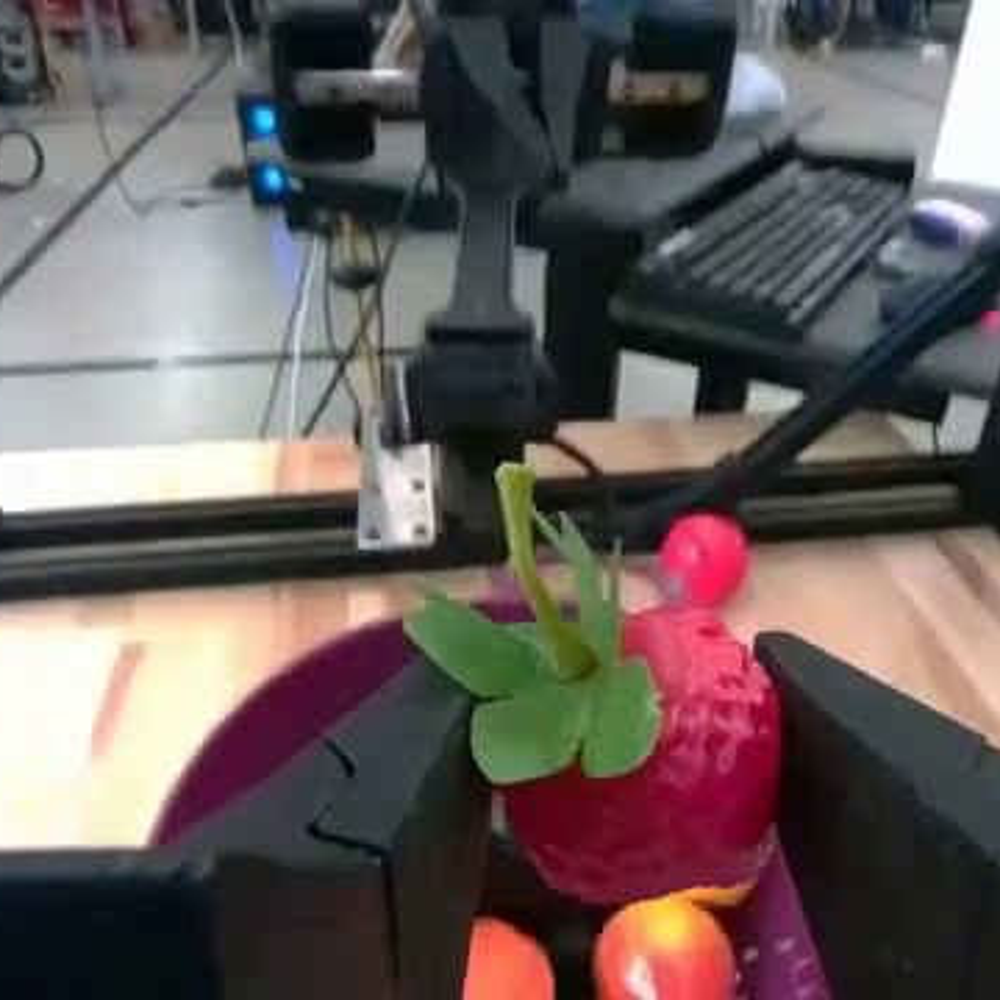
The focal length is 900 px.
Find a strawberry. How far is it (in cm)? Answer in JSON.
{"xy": [626, 731], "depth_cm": 8.7}
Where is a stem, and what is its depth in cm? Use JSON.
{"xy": [576, 651], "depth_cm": 9.2}
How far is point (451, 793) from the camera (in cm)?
7.6
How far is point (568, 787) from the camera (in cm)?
9.0
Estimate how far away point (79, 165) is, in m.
4.362
